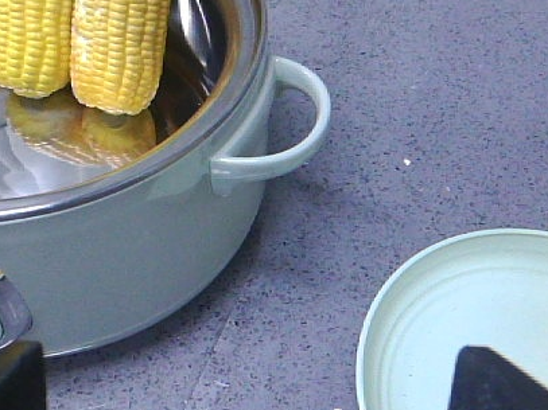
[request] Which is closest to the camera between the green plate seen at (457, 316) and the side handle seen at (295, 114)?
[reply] green plate
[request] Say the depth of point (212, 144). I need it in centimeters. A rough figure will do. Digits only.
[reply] 27
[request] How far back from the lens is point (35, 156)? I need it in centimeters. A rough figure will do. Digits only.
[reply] 38
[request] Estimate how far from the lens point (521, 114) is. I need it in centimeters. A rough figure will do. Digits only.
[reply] 48
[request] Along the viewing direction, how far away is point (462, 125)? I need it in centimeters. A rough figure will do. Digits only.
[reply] 47
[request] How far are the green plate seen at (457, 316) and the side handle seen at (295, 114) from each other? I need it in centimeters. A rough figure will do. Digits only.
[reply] 18
